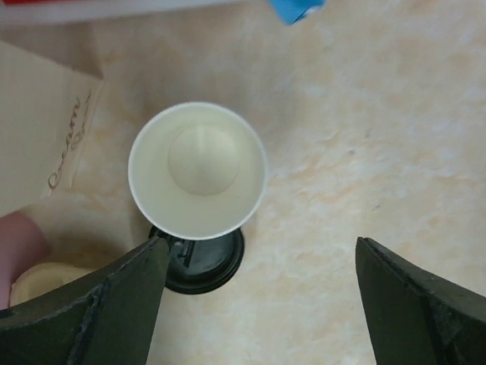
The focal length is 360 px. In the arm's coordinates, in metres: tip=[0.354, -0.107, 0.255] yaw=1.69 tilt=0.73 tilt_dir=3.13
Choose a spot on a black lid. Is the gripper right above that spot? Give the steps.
Black lid: at (204, 260)
Spot straight below the gripper: (242, 201)
Offset right in the picture: about -0.031 m
Offset up in the picture: about -0.078 m
Picture right, in the arm's axes = (cos(yaw), sin(yaw)) = (cos(1.69), sin(1.69)) = (-0.119, 0.993)
Picture up, in the arm's axes = (-sin(yaw), cos(yaw)) = (-0.993, -0.119)
Move = offset right * picture right + offset up * picture up = -0.031 * (-0.119, 0.993) + (-0.078) * (-0.993, -0.119) = (0.081, -0.022) m
Target = tip + move = (0.354, -0.107) + (0.081, -0.022) = (0.435, -0.129) m
Length of the move = sqrt(0.081^2 + (-0.022)^2) = 0.084 m
Lined up (within 0.02 m)? 0.084 >= 0.02, so no
